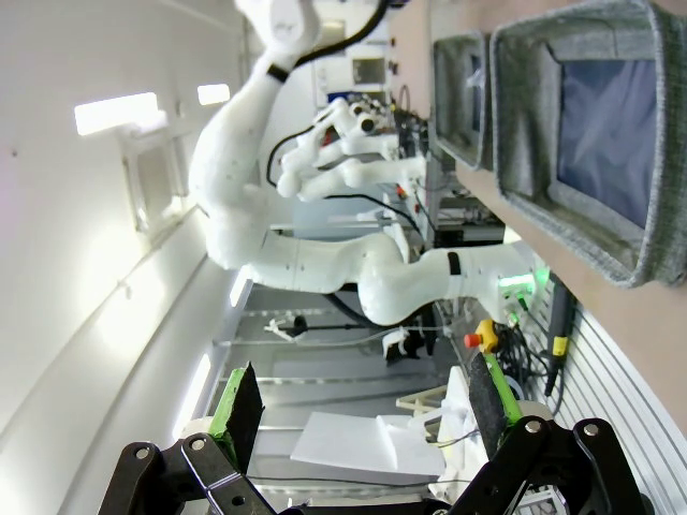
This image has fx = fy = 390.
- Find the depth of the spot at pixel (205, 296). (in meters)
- ~3.72 m.
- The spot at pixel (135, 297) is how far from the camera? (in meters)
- ~2.41 m.
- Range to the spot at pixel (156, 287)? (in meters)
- ~2.70 m.
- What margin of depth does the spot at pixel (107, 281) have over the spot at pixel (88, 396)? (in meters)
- ~0.33 m.
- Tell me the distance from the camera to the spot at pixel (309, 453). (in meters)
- ~0.91 m.
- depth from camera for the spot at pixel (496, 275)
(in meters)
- ~0.81 m.
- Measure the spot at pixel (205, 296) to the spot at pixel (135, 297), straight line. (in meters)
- ~1.32 m.
